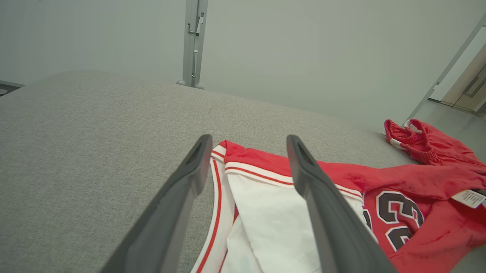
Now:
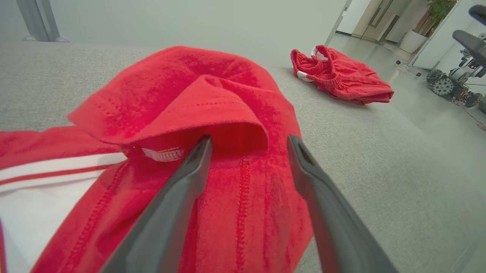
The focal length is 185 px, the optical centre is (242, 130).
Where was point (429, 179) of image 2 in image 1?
out of view
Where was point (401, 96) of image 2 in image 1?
out of view
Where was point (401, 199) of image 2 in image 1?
out of view
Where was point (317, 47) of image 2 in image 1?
[411, 120]
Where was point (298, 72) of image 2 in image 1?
[391, 139]
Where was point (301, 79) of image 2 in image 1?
[394, 146]
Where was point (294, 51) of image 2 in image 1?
[387, 121]
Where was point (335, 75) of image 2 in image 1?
[430, 148]
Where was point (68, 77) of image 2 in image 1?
[234, 118]
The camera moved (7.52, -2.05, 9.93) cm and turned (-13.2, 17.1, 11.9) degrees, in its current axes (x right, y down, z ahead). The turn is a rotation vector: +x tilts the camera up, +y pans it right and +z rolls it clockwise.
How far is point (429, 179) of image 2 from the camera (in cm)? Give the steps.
In image 1: out of view, so can't triangulate
Depth ~ 26.4 cm
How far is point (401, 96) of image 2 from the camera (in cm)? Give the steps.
In image 1: out of view, so can't triangulate
Depth ~ 169.2 cm
